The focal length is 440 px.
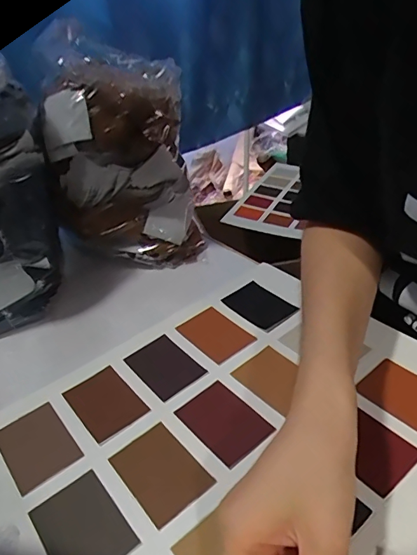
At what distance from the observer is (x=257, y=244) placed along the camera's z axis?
1111 mm

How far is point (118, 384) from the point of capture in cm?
39.0

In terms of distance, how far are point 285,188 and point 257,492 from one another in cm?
104.9

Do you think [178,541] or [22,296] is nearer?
[178,541]

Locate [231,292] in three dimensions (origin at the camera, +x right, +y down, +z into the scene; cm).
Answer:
(2.4, 1.6, 47.4)

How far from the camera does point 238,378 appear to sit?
0.38 metres

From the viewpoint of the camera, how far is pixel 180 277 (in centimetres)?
53.2

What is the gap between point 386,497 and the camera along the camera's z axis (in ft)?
0.92

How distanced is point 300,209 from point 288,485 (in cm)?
23.3

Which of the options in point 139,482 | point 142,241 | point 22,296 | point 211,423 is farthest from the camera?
point 142,241

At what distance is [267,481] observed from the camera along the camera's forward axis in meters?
0.23

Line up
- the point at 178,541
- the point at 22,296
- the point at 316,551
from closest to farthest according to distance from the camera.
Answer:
the point at 316,551 < the point at 178,541 < the point at 22,296

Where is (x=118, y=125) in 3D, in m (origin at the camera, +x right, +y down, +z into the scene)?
(-0.094, -0.159, 0.462)

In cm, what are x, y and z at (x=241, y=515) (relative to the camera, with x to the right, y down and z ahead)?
(1.7, 12.1, 22.4)

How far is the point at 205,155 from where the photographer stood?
6.626 ft

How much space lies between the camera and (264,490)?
230 mm

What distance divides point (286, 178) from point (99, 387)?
0.98m

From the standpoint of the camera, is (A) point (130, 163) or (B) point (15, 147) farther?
(A) point (130, 163)

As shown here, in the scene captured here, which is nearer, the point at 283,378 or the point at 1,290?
the point at 283,378

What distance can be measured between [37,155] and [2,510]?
12.93 inches

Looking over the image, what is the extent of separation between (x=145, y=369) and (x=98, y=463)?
96mm

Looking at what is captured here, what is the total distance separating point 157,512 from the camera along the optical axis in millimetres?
286

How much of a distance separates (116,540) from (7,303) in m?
0.27
